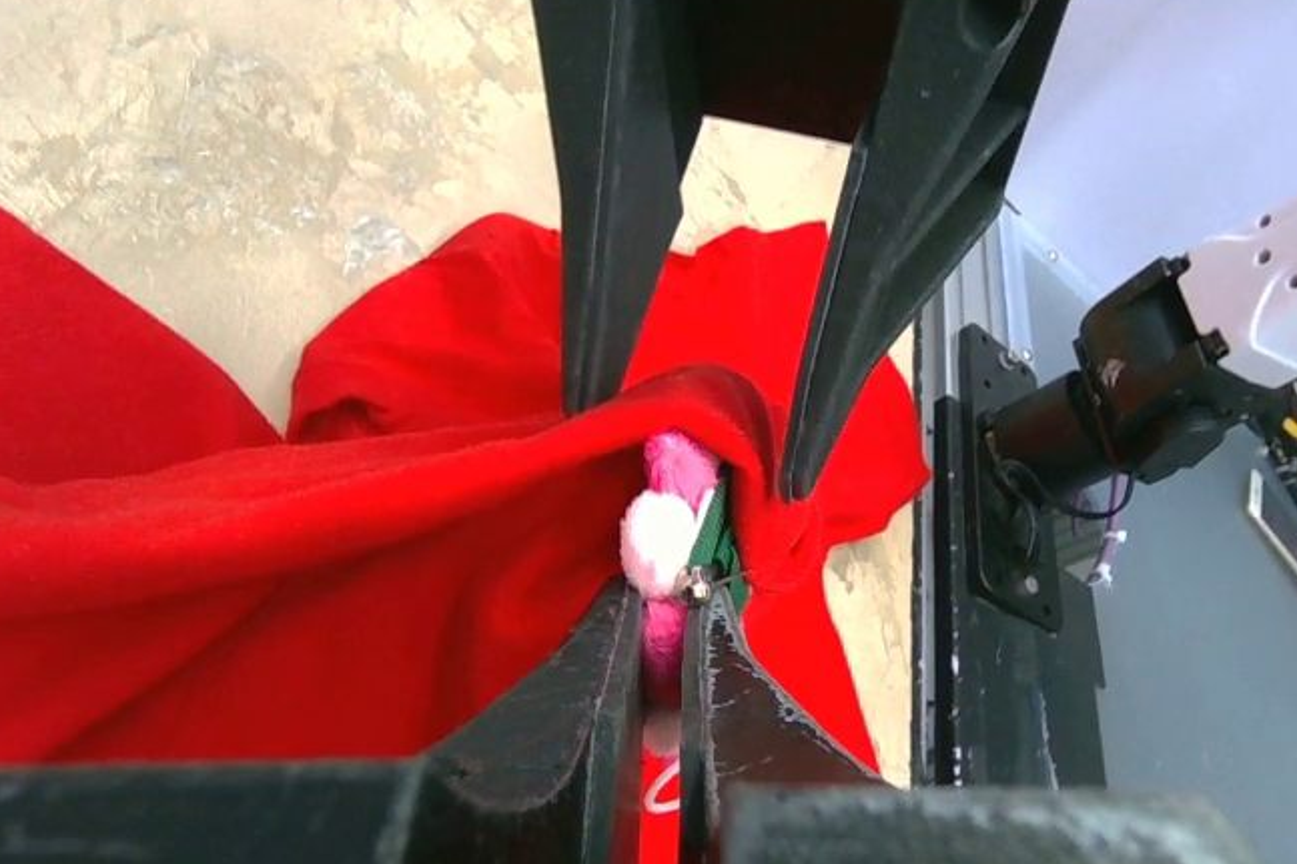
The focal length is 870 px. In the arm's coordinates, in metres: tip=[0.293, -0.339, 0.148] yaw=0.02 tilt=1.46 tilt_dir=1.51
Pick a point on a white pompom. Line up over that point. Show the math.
White pompom: at (658, 524)
Going straight down, the gripper lands at: (405, 768)
Offset right in the image ≈ -0.011 m (measured parallel to the ground, though from here the point appears right of the landing spot)
Offset up in the image ≈ 0.005 m
Image right, in the arm's axes = (cos(yaw), sin(yaw)) = (cos(0.02), sin(0.02)) = (1.000, 0.020)
Image up, in the arm's axes = (-sin(yaw), cos(yaw)) = (-0.020, 1.000)
Move = offset right × image right + offset up × image up = -0.011 × (1.000, 0.020) + 0.005 × (-0.020, 1.000) = (-0.011, 0.005) m
Goal = tip + move = (0.293, -0.339) + (-0.011, 0.005) = (0.282, -0.334) m
Distance to move = √((-0.011)² + 0.005²) = 0.012 m
Lined up before the move (within 0.02 m)? 0.012 < 0.02, so yes
